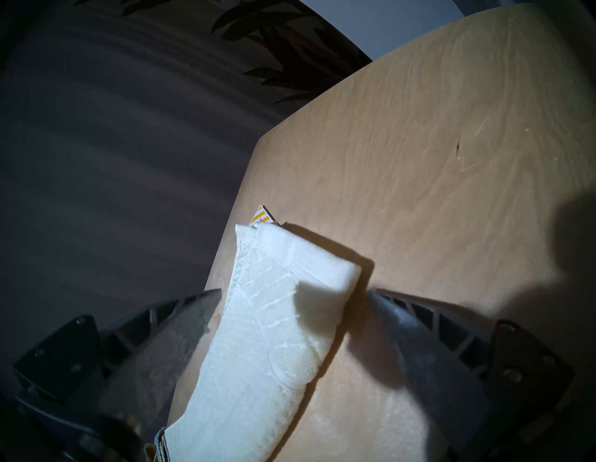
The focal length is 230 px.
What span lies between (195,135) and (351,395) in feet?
3.141

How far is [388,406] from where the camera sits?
0.309ft

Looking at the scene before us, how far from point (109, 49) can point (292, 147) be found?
97.0 centimetres

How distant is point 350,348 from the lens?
124 mm

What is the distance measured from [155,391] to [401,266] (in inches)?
4.70

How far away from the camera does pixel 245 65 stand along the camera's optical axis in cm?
89.1

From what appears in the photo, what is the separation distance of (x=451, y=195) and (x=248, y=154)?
3.088ft

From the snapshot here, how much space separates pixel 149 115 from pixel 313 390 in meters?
0.982

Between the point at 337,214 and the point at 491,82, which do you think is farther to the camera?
the point at 337,214

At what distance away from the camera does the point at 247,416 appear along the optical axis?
0.540 feet

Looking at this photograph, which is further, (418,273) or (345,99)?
(345,99)

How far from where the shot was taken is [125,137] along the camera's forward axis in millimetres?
732

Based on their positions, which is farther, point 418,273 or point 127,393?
point 418,273

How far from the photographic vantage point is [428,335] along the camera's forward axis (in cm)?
6.7

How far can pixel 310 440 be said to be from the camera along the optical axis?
4.76 inches

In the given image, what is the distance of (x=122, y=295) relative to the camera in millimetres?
788

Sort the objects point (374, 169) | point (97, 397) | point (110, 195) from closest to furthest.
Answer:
point (97, 397), point (374, 169), point (110, 195)

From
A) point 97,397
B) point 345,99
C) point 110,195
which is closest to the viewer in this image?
point 97,397

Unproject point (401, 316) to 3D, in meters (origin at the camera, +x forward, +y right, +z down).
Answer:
(0.086, 0.042, 0.034)

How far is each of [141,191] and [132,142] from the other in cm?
18.3

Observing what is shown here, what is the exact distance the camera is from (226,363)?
0.226 meters

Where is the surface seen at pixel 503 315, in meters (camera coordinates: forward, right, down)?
(0.070, 0.078, 0.032)

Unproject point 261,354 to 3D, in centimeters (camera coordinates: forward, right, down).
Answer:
(17.7, -2.7, 10.1)
